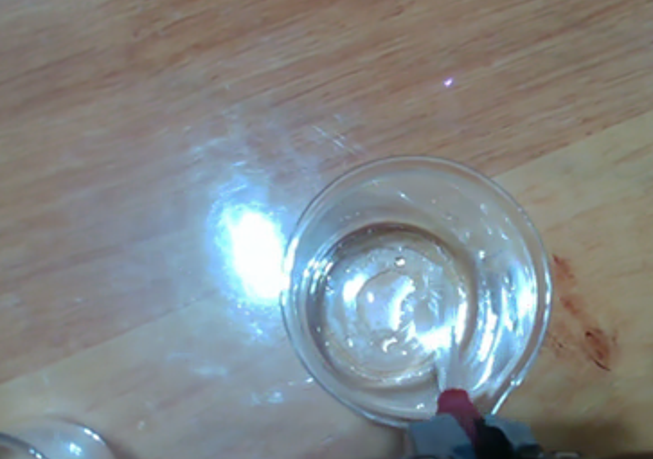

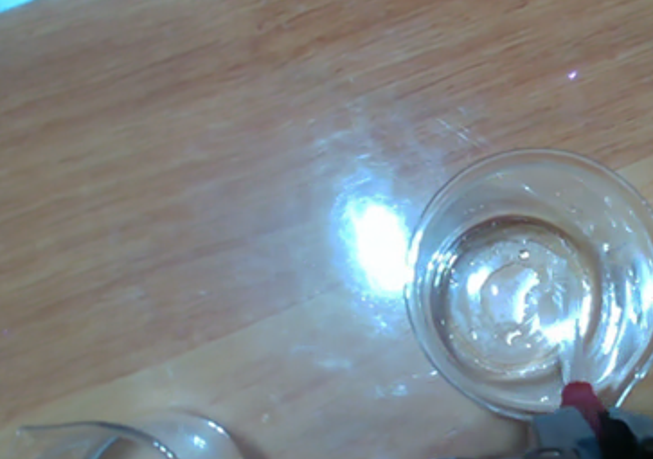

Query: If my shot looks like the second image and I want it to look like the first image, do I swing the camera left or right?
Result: Right
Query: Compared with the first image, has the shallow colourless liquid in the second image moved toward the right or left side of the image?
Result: Right
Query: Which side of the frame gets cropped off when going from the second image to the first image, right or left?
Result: Left
